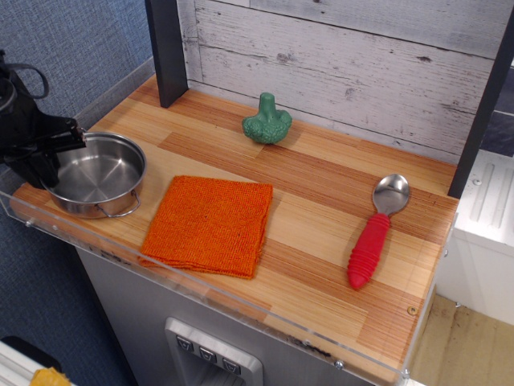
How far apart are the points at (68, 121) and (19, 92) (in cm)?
4.5
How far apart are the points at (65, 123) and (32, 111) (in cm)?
3.4
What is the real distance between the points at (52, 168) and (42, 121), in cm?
4.5
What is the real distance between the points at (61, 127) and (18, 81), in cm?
5.1
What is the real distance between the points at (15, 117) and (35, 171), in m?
0.080
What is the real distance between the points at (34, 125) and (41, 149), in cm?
2.2
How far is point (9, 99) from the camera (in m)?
0.385
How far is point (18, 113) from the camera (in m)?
0.404
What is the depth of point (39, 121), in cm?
43.2
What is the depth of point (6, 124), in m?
0.401
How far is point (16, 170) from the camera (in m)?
0.443
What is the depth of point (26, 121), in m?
0.418
